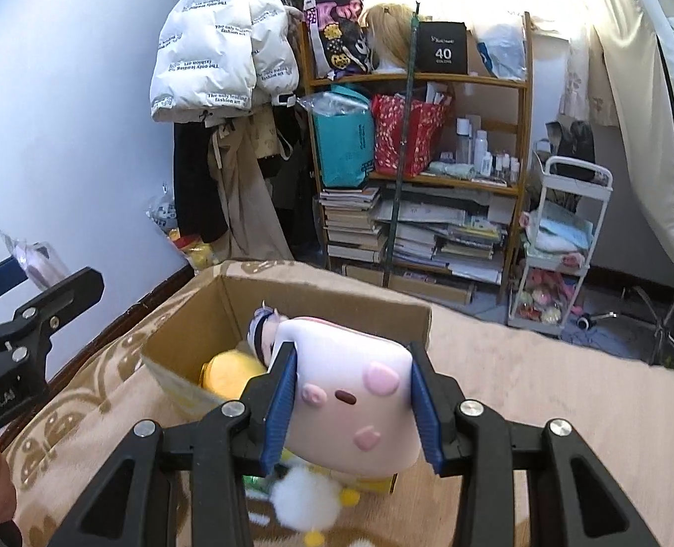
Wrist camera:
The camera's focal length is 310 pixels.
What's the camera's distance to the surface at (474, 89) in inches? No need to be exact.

The depth is 34 inches.

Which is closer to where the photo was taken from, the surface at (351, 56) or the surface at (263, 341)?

Going with the surface at (263, 341).

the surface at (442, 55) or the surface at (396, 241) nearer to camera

The surface at (442, 55) sits closer.

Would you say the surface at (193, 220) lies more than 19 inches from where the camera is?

yes

